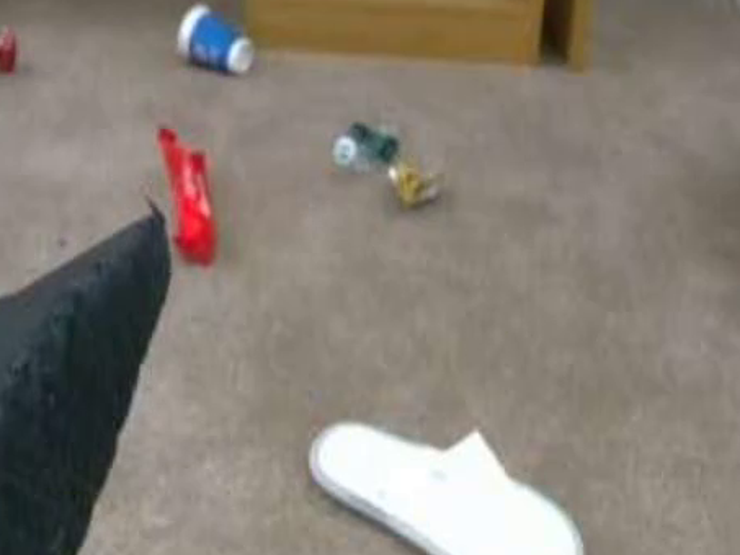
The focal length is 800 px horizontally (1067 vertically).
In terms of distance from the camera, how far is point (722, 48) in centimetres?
171.7

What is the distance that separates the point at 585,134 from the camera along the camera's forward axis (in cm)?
133.7

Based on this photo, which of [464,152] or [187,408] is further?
[464,152]

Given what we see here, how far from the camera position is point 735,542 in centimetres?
72.2

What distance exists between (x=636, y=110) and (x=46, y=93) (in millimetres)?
1037

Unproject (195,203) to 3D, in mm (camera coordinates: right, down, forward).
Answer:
(-230, -75, 1061)

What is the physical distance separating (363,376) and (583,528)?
0.878 ft

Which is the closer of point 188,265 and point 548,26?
point 188,265

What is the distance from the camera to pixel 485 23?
1.52 m

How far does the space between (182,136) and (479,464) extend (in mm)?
730

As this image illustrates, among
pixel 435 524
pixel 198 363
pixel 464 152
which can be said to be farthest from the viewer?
pixel 464 152

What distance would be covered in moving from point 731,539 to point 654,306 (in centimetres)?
31.0

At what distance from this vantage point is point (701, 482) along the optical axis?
773 millimetres

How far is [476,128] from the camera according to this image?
133.4 cm

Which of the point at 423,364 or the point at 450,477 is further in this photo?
the point at 423,364

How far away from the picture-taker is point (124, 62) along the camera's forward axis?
146.3 centimetres

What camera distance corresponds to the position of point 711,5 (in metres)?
1.95

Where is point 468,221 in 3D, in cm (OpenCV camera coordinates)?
(14.0, -6.1, 111.2)

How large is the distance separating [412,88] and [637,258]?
539 mm

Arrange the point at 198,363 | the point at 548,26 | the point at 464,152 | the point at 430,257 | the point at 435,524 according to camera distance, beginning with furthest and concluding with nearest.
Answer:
the point at 548,26 > the point at 464,152 > the point at 430,257 > the point at 198,363 > the point at 435,524

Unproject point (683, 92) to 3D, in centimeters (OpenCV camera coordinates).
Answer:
(62.2, -27.7, 151.2)

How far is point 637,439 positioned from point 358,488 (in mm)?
304

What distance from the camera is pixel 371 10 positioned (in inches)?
59.33
